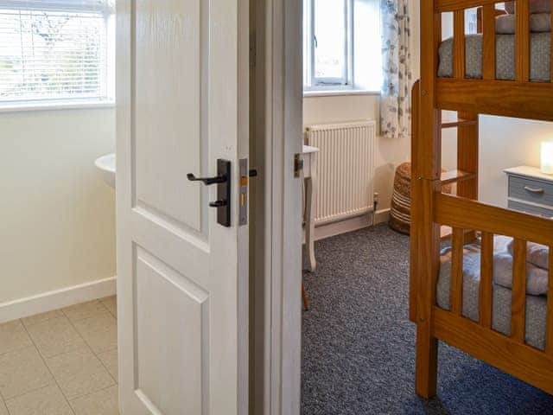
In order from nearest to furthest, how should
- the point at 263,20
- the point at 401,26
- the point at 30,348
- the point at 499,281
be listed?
the point at 263,20
the point at 499,281
the point at 30,348
the point at 401,26

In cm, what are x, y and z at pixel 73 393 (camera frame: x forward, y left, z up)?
(239, 81, -74)

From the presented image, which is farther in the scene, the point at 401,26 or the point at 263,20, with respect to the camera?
the point at 401,26

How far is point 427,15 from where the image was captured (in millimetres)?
2100

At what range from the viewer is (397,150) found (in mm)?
4895

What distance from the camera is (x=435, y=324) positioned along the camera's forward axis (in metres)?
2.29

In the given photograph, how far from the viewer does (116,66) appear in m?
1.98

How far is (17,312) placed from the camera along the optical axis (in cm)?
306

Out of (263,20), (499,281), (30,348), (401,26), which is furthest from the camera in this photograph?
(401,26)

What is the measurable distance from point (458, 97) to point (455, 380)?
46.9 inches

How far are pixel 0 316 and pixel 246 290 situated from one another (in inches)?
81.3

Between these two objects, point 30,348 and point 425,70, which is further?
point 30,348

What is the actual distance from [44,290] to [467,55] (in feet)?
7.79

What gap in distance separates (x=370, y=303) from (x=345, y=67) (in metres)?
2.18

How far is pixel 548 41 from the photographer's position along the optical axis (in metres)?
1.78

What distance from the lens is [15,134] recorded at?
2.96 metres

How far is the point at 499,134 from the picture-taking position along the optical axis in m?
4.57

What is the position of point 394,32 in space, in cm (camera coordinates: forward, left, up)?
(447, -88, 130)

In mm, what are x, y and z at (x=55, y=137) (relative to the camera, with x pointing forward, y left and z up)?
(3070, 1128, 355)

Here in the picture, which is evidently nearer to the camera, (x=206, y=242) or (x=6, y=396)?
(x=206, y=242)

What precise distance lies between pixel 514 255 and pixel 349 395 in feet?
2.85

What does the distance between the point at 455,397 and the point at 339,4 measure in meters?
3.20

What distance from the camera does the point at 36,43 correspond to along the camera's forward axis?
9.95ft
